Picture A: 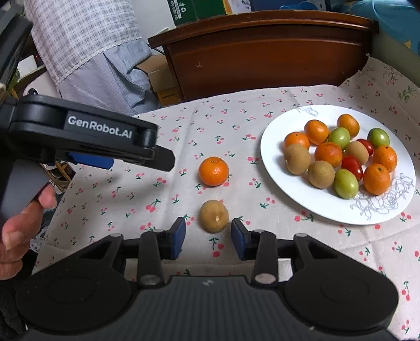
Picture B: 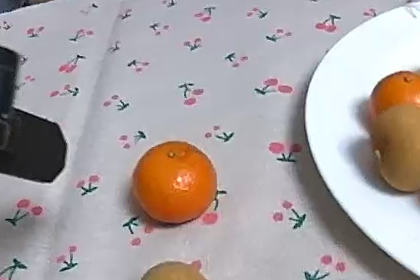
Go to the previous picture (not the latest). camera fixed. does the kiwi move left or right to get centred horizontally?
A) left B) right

A) left

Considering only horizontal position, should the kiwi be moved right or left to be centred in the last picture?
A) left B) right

A) left

